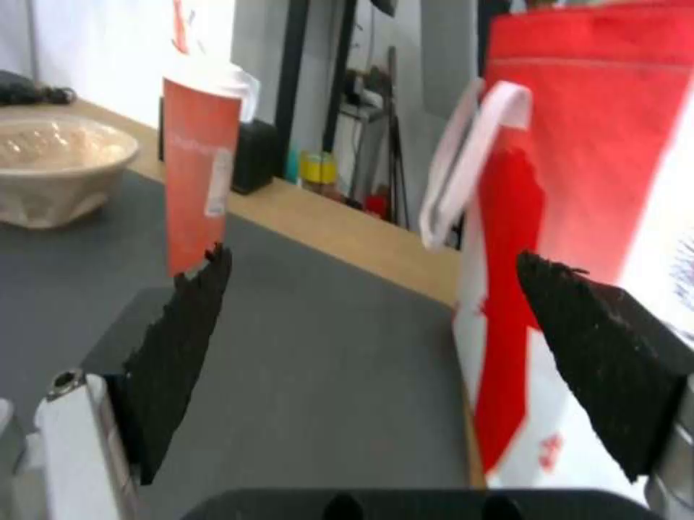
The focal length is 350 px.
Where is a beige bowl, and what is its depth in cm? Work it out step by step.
Position in the image: (76, 152)
Edges: (69, 116), (69, 222)
Span in pixels = 222 − 116 = 106 px
Physical span ≈ 14.5 cm
Distance from the camera = focal length × physical span / span in pixels = 350 × 14.5 / 106 = 47.9 cm
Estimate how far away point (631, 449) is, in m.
0.080
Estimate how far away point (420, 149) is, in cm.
266.9
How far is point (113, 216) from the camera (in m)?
0.463
